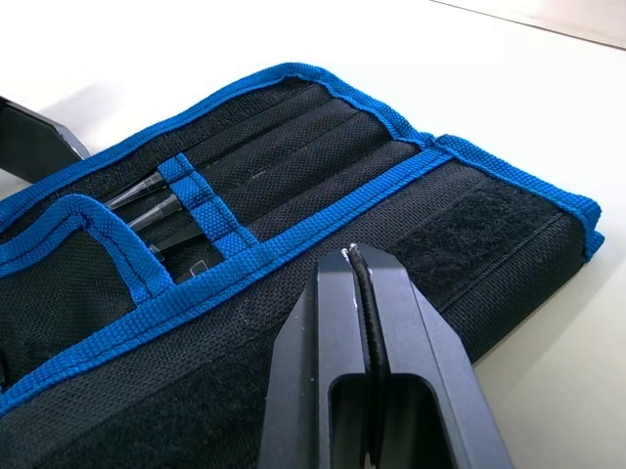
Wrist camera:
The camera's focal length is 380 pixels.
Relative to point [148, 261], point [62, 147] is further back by 3.6 cm.
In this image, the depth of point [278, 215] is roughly 12.7 cm.
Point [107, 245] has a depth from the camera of 12.6 cm.
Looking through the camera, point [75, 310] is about 11.6 cm away.
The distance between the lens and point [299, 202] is 13.0 cm.
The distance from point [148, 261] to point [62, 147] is 7.7 cm.
